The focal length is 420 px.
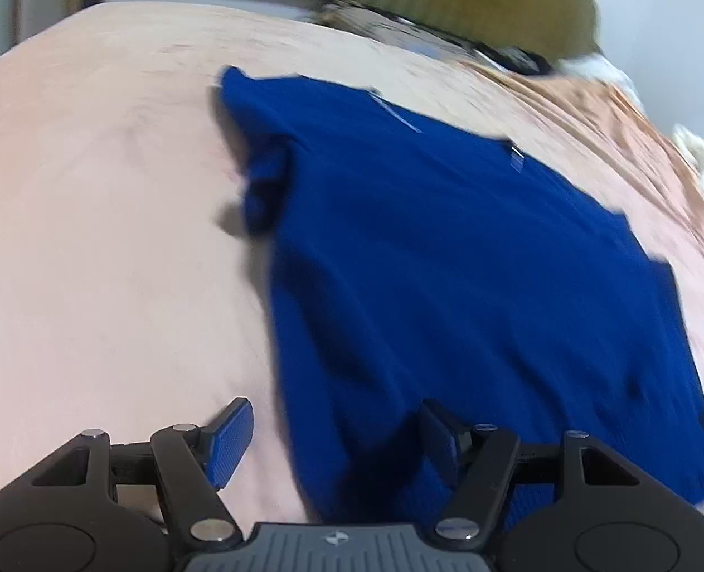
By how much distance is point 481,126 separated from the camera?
50.6 cm

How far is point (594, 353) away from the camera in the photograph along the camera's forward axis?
238mm

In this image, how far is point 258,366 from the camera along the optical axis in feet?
0.533

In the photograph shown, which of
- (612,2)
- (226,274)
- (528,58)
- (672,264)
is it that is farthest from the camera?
(612,2)

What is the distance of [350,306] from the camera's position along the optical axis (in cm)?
17.9

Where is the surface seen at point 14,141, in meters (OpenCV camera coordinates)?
(-0.234, -0.106, 0.203)

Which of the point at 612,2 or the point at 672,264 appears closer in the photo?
the point at 672,264

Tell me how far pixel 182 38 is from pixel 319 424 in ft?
1.606

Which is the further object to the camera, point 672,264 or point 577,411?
point 672,264

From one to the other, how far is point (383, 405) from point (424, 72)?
630mm

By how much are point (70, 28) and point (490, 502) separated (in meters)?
0.645

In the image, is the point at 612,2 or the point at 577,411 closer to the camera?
the point at 577,411

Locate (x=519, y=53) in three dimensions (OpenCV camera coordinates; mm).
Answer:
(601, -834, 1217)

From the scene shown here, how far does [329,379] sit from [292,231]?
0.256 ft

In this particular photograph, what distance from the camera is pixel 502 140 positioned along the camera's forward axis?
47.0cm

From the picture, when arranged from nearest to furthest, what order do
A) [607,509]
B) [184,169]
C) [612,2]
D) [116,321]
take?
[607,509]
[116,321]
[184,169]
[612,2]

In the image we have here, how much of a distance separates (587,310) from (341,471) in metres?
0.225

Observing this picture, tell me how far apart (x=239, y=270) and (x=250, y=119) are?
13.2cm

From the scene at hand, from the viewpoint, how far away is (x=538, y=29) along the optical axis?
62.00 inches

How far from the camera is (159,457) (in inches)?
3.04

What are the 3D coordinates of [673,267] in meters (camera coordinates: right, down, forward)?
(0.453, -0.031, 0.450)

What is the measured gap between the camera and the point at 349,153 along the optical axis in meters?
0.295

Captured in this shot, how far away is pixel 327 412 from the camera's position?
0.153m
